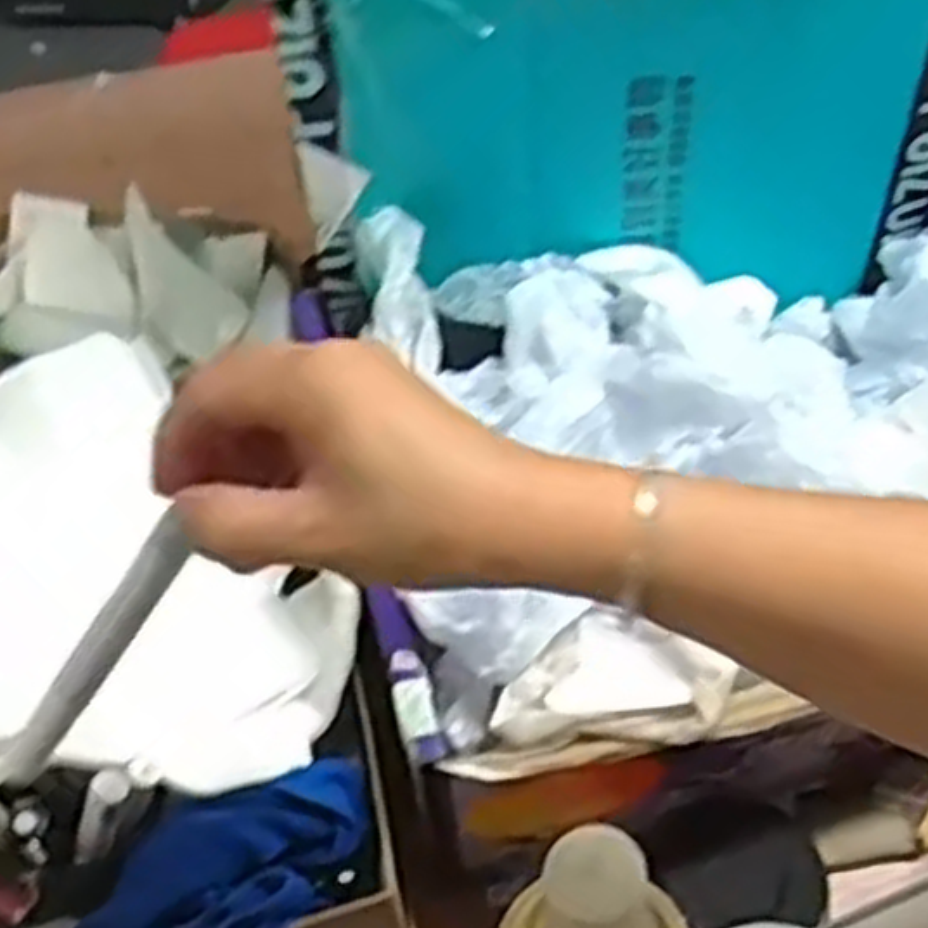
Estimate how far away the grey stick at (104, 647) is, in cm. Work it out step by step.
Edge pixels: (182, 526), (6, 786)
Physical size: about 10.8 cm
Size in the image = sqrt((182 - 6)^2 + (786 - 526)^2) = 314 px
Focal length: about 1320 px
Distance from the camera = focal length * physical size / size in the image = 1320 * 10.8 / 314 = 45.4 cm
